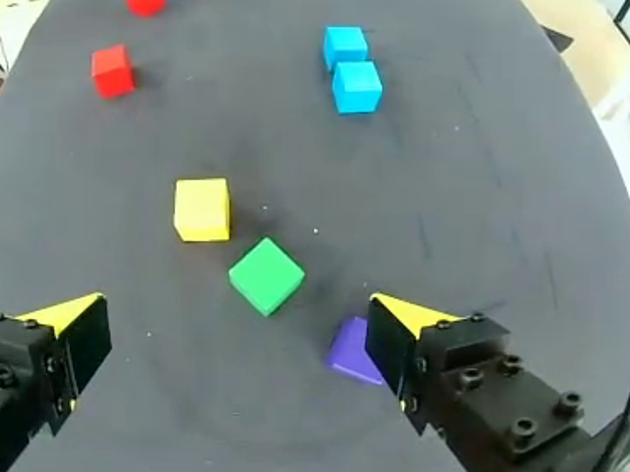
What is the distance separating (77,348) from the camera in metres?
0.076

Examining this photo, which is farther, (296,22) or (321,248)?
(296,22)

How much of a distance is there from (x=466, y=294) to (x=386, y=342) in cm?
16.1

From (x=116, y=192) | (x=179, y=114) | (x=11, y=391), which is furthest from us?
(x=179, y=114)

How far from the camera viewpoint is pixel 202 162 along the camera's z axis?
243 millimetres

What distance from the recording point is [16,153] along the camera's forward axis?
222 mm

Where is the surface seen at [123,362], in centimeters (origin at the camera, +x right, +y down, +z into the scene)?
(-11.3, 8.4, 19.1)

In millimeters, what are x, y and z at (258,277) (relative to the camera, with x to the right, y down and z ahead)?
(-30, 23, 192)

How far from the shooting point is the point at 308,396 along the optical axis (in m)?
0.202

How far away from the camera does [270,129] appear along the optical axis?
10.17 inches

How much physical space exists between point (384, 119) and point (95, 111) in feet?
0.793

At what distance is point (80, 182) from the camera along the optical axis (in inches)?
8.83

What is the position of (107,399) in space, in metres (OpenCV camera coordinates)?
(-0.121, 0.110, 0.181)

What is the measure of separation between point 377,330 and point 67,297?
0.204m

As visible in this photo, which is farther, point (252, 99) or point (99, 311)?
point (252, 99)

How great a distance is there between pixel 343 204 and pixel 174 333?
0.139m

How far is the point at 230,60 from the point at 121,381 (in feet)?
0.878

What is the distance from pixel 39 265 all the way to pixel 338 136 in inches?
9.53

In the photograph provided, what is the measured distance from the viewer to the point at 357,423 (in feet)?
0.655

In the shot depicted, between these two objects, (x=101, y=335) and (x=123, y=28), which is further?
(x=123, y=28)

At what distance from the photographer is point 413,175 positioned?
26.0 cm

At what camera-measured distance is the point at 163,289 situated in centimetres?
21.0

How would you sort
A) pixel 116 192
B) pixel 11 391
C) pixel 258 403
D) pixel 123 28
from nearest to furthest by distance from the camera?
1. pixel 11 391
2. pixel 258 403
3. pixel 116 192
4. pixel 123 28
